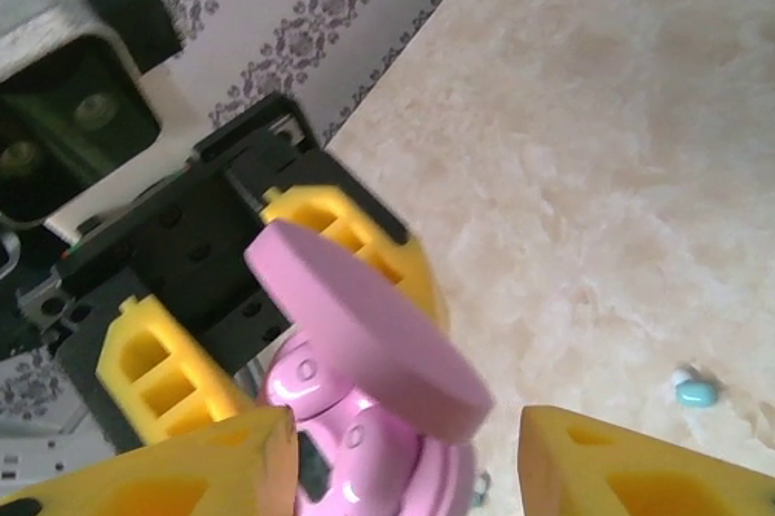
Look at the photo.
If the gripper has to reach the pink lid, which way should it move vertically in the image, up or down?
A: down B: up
B: up
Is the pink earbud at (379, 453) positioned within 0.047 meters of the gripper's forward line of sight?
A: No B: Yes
B: Yes
